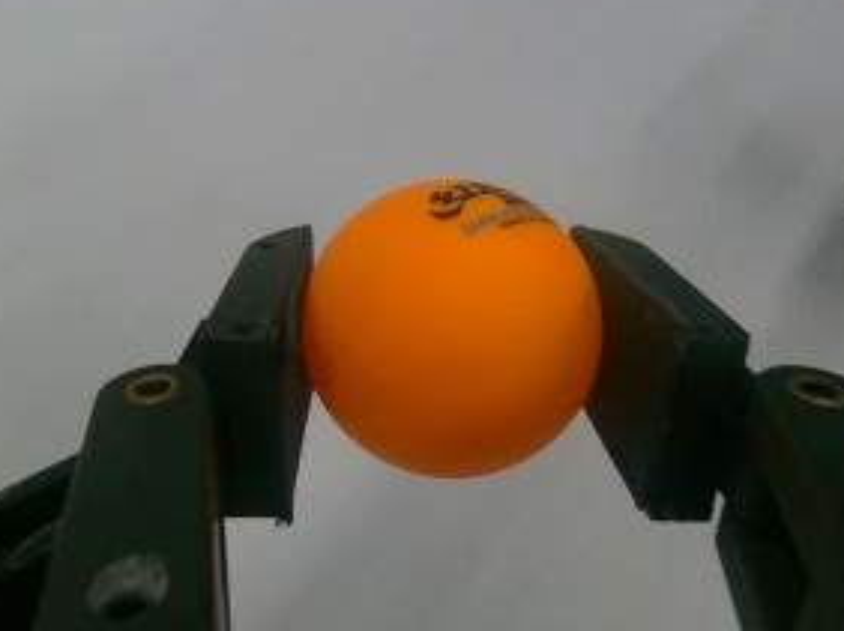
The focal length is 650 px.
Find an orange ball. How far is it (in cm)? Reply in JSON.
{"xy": [450, 303], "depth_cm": 7.9}
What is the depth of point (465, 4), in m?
0.30
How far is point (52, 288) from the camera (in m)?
0.20
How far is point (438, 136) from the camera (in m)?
0.26
